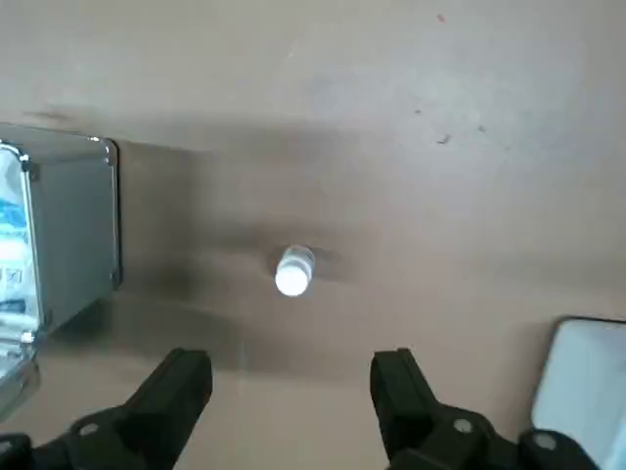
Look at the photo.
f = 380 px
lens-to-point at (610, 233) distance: 36.9 cm
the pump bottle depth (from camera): not found
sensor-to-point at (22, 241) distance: 29.3 cm
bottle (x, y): (293, 272)
